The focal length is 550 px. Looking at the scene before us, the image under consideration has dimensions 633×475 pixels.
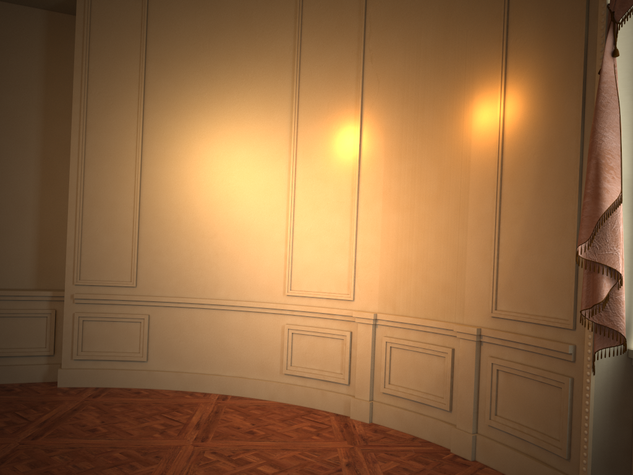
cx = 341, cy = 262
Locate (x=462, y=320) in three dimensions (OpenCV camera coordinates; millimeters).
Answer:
(848, 401, 3846)

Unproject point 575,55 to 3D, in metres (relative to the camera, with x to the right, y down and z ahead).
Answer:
(1.31, -1.16, 3.08)

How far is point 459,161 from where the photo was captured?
392 cm

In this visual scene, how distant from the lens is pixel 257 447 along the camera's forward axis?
3742 mm

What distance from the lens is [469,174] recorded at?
384cm

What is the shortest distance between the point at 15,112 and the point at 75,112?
30.8 inches

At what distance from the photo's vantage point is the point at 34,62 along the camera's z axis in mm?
5539

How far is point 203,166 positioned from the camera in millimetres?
5242

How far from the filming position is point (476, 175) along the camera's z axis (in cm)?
379

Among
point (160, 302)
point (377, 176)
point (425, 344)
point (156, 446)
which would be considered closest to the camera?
point (156, 446)

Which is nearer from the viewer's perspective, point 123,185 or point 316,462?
point 316,462

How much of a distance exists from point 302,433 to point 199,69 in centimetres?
350

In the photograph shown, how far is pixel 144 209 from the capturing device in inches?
208

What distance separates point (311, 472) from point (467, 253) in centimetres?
178

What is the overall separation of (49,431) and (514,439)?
3.19 m

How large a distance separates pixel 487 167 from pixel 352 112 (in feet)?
4.80

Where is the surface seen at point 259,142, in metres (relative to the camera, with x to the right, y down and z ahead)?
(-0.77, -1.12, 5.11)

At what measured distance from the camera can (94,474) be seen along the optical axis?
10.4 feet

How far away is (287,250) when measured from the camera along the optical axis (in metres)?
4.96

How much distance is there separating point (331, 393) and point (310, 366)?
0.32 meters

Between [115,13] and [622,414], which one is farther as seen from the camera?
[115,13]

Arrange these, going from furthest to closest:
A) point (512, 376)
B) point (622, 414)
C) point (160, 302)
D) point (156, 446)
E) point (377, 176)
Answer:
point (160, 302)
point (377, 176)
point (156, 446)
point (512, 376)
point (622, 414)

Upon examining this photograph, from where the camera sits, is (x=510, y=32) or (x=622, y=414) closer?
(x=622, y=414)
